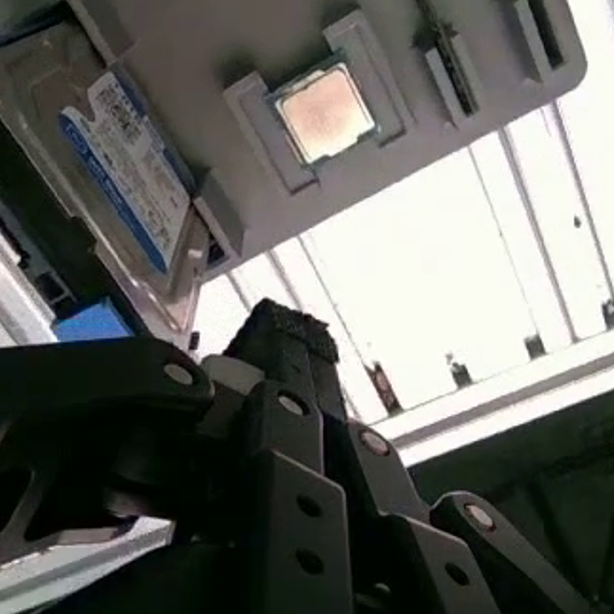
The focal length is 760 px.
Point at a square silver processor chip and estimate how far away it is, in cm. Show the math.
Pixel: (322, 109)
Endpoints: (306, 76), (343, 151)
Size in the image = sqrt((343 - 306)^2 + (151 - 76)^2) = 84 px
Actual size ≈ 3.4 cm
Distance = focal length * actual size / size in the image = 760 * 3.4 / 84 = 30.8 cm
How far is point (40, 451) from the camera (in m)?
0.099
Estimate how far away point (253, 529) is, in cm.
8.8
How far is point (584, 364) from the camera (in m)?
0.397
